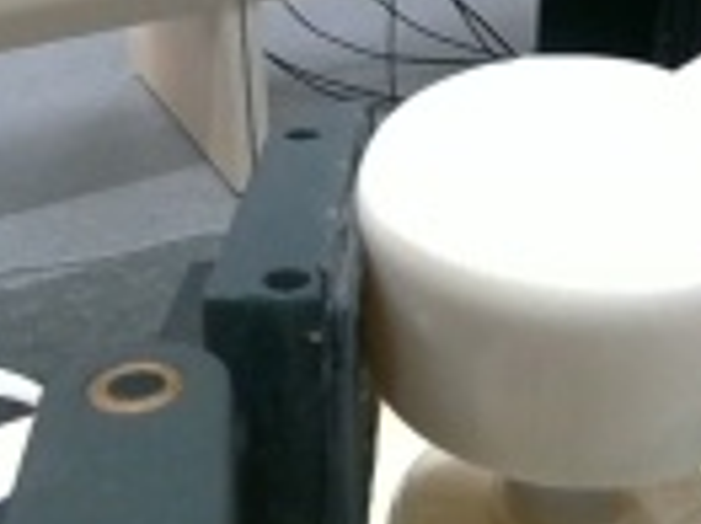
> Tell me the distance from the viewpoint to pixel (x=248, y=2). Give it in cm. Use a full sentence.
Measured from the camera, pixel (x=248, y=2) is 172.5 centimeters away.
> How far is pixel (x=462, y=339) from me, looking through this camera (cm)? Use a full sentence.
In camera coordinates, pixel (x=462, y=339) has a depth of 8.0 centimeters.
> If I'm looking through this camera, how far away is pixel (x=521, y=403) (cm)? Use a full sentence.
Pixel (x=521, y=403) has a depth from the camera of 7.9 centimeters.
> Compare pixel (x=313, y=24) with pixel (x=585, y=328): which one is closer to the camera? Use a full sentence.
Looking at pixel (x=313, y=24) and pixel (x=585, y=328), the camera sits closer to pixel (x=585, y=328).
